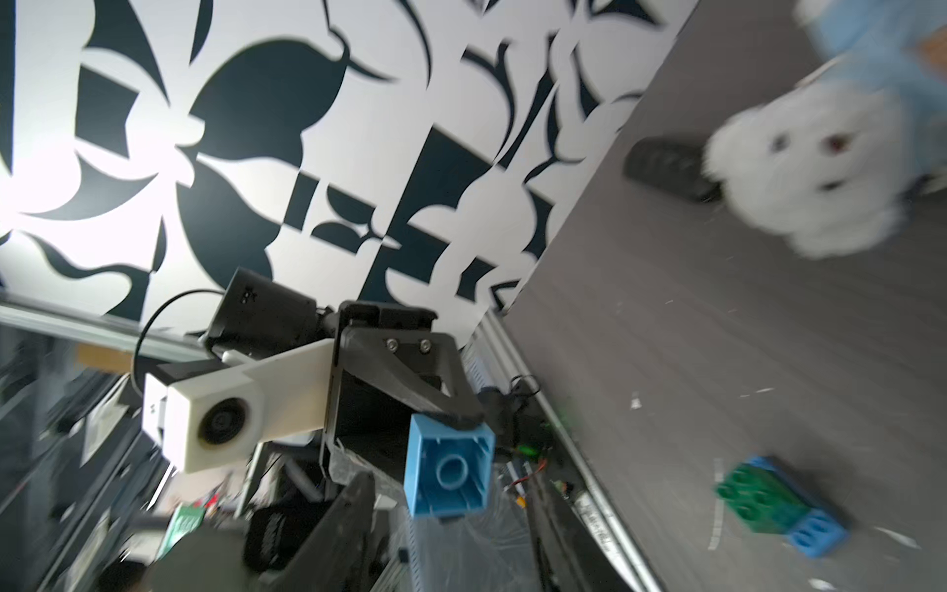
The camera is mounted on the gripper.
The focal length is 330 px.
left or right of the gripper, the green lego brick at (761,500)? Right.
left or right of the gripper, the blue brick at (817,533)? Right.
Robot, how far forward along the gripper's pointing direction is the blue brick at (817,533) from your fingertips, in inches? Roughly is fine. 4 in.
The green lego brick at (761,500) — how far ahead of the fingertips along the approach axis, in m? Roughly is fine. 0.10 m.
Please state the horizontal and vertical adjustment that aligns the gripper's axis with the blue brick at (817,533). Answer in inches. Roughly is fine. 11 in to the right, 7 in down.
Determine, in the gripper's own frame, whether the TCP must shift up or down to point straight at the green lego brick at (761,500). Down.
